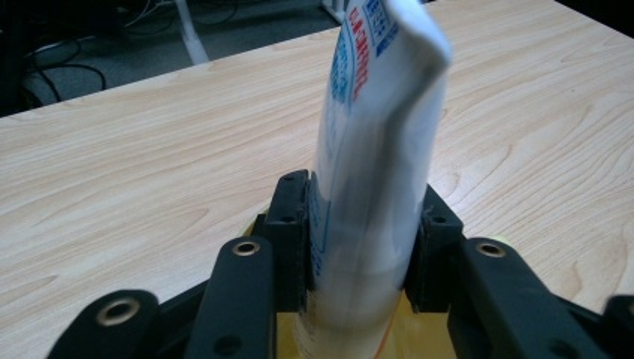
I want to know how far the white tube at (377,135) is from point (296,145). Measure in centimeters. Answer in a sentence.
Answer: The actual distance between the white tube at (377,135) and point (296,145) is close to 21.8 cm.
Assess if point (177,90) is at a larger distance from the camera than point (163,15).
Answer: nope
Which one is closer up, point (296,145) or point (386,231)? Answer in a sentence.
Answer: Measured from the camera, the closer of point (296,145) and point (386,231) is point (386,231).
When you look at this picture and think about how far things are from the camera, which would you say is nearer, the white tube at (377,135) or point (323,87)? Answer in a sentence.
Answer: The nearer to the camera, of the white tube at (377,135) and point (323,87), is the white tube at (377,135).
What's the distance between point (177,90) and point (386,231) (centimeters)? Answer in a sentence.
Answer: The vector from point (177,90) to point (386,231) has a length of 30.0 cm.
